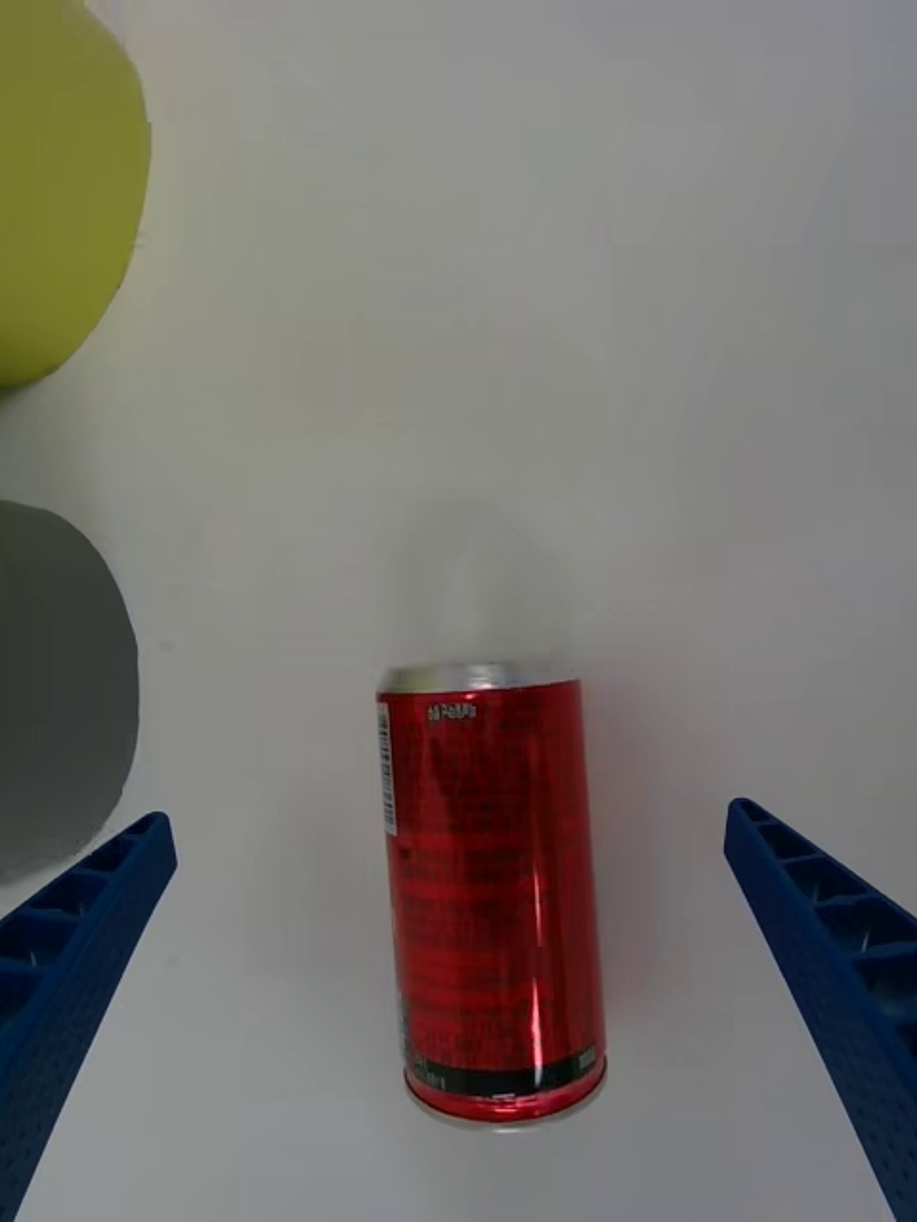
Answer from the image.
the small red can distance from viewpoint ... 16.7 cm.
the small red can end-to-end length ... 9.8 cm.
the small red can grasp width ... 4.9 cm.
